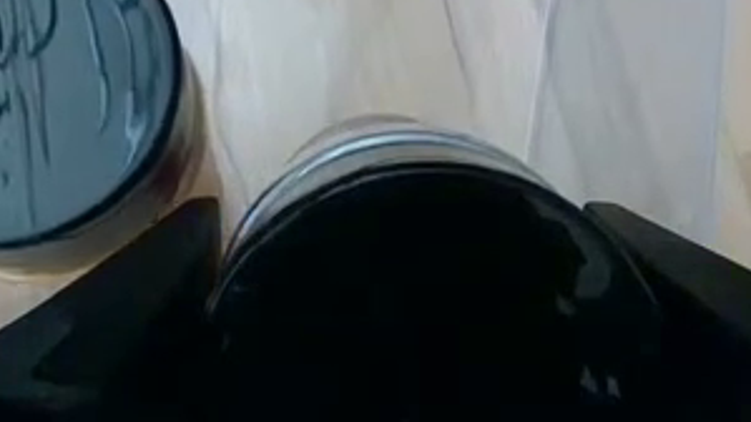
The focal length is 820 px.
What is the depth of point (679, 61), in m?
0.238
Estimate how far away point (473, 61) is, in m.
0.232
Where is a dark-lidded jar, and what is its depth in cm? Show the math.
Location: (413, 332)
Endpoints: (204, 336), (666, 336)
Size in pixels = 666 - 204 = 462 px
Actual size: about 4.6 cm
Depth = focal length * actual size / size in pixels = 820 * 4.6 / 462 = 8.2 cm
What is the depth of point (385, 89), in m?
0.227
